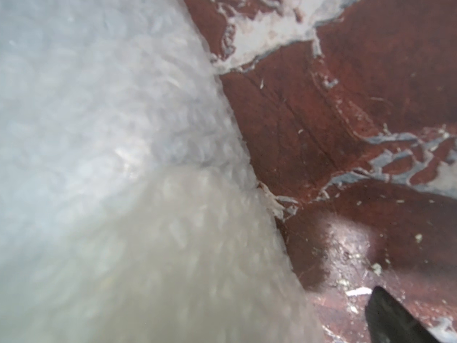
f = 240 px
Q: Figure out the distance from the fingertips to the bubble wrap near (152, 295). Measure in centimetres. Leave out the unit.
A: 4.5
